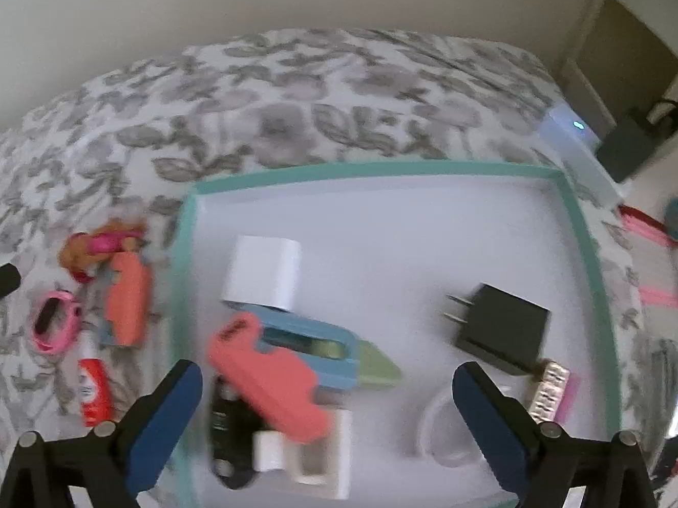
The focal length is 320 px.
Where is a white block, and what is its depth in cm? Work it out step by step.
Location: (263, 272)
Opposite edges: (229, 268), (297, 276)
Apparent size = sqrt((297 - 229)**2 + (276 - 268)**2) = 68 px
Real size ~ 4.1 cm
Distance from the camera = focal length * real size / apparent size = 320 * 4.1 / 68 = 19.3 cm
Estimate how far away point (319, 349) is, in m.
0.165
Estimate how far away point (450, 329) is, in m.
0.187
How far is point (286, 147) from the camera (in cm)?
24.5
